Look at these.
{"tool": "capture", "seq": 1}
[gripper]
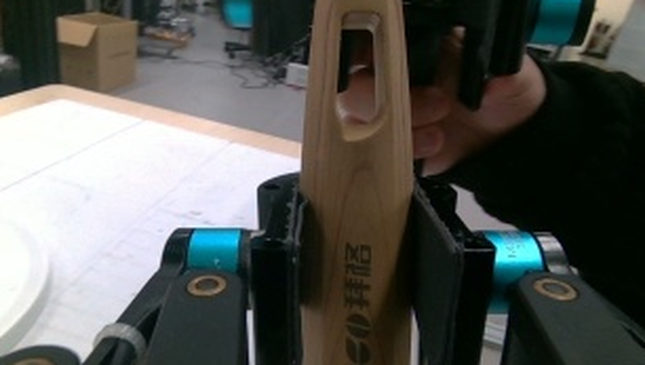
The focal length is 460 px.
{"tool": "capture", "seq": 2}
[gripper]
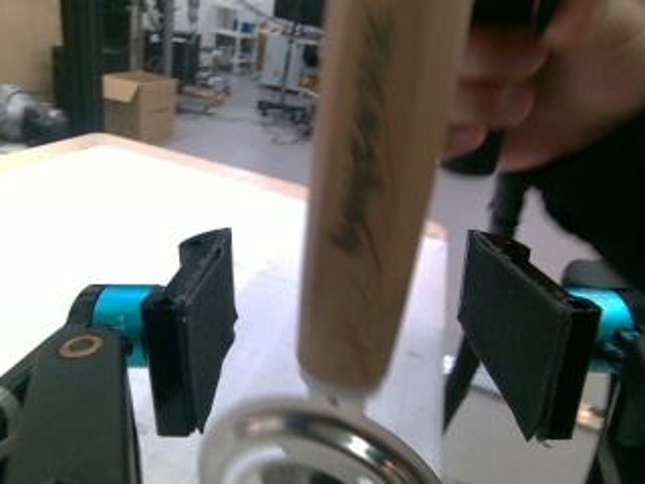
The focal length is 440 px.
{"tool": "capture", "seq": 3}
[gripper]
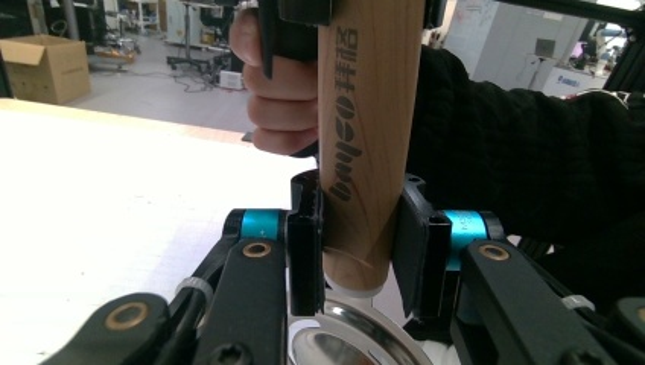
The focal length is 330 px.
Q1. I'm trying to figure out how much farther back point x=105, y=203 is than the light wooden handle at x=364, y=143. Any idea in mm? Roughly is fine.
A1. 264 mm

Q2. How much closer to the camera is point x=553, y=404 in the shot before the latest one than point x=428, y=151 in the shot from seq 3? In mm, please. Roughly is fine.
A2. 186 mm

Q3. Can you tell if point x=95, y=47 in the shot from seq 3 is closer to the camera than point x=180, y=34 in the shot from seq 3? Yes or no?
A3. Yes

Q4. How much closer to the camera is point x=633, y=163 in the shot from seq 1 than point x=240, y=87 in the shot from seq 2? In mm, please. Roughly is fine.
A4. 4172 mm

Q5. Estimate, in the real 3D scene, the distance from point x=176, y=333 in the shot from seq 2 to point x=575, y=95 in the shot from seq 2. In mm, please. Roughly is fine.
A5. 176 mm

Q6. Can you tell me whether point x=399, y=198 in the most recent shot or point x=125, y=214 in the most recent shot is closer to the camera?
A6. Point x=399, y=198 in the most recent shot

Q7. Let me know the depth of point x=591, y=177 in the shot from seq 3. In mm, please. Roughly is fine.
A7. 284 mm

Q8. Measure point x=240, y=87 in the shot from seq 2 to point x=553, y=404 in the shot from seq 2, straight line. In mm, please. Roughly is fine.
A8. 4713 mm

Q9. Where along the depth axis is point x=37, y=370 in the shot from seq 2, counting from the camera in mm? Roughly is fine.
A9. 59 mm

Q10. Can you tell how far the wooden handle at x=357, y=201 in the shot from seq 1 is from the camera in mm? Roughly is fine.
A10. 80 mm

